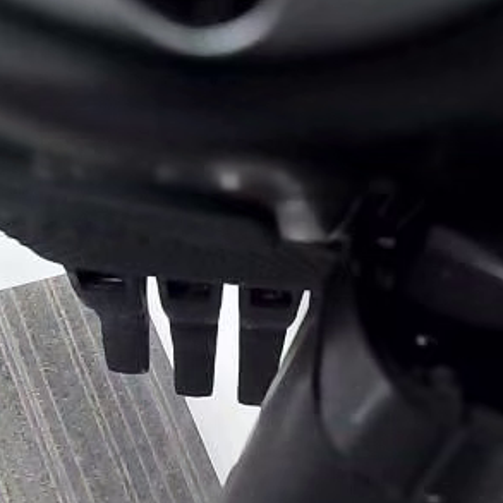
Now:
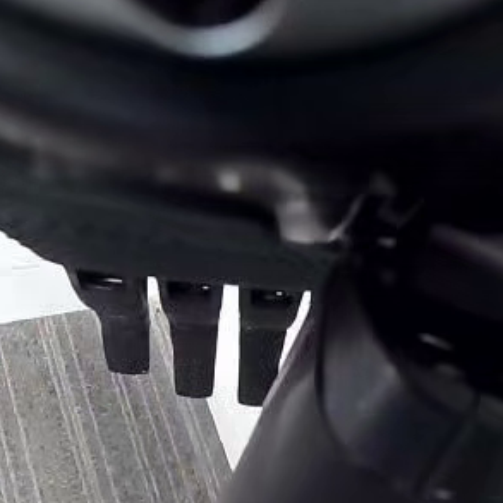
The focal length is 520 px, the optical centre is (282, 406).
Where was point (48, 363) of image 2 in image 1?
[0, 345]
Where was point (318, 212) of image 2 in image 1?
on the gripper
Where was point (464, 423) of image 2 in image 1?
on the gripper
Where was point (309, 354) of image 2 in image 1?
on the gripper
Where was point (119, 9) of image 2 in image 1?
on the gripper
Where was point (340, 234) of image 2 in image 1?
on the gripper
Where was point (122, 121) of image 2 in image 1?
on the gripper
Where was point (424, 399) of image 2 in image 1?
on the gripper
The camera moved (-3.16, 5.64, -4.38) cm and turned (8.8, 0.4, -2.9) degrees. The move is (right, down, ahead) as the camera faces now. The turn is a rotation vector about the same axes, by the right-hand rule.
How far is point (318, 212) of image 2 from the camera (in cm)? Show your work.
Same point in image 1: it moves with the camera, so can't triangulate
Depth by eye ≈ 5.4 cm
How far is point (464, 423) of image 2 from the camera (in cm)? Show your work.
Same point in image 1: it moves with the camera, so can't triangulate
Depth by eye ≈ 4.9 cm
